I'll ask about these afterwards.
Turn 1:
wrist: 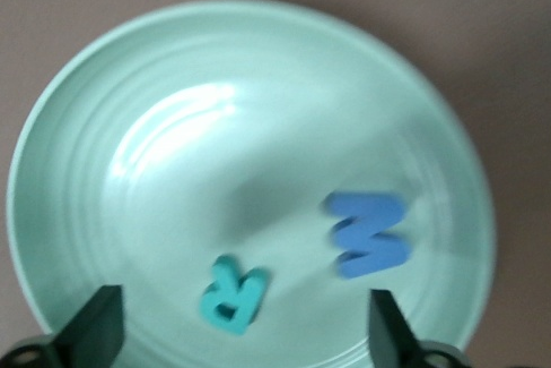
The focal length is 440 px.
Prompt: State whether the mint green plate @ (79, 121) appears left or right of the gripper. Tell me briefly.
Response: Left, as far as I can tell.

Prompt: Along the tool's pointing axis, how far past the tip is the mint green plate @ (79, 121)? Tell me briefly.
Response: Roughly 29 mm.

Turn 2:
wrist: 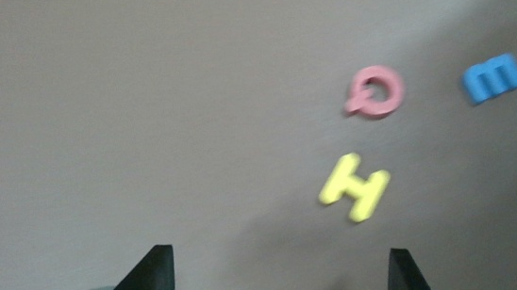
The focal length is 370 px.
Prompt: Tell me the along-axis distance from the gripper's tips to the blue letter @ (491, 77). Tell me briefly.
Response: About 80 mm.

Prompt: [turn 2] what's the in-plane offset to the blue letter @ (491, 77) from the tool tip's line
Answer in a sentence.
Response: Correction is 132 mm to the right and 89 mm up.

